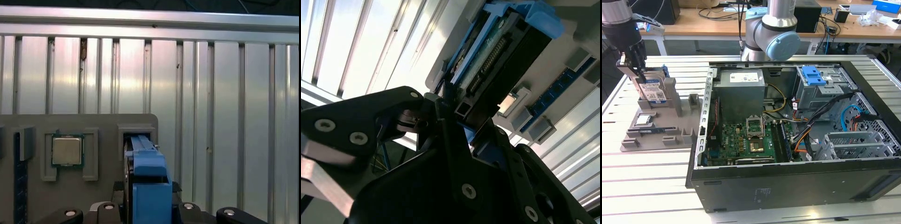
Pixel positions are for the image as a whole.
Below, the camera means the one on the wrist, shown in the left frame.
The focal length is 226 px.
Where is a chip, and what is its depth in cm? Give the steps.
Position in the image: (66, 150)
Endpoints: (52, 150), (81, 150)
Size in the image = 81 - 52 = 29 px
Actual size ~ 3.3 cm
Distance from the camera = focal length * actual size / size in the image = 226 * 3.3 / 29 = 25.7 cm
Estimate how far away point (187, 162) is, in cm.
27.9
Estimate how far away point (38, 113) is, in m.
0.272
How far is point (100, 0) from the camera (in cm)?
112.2
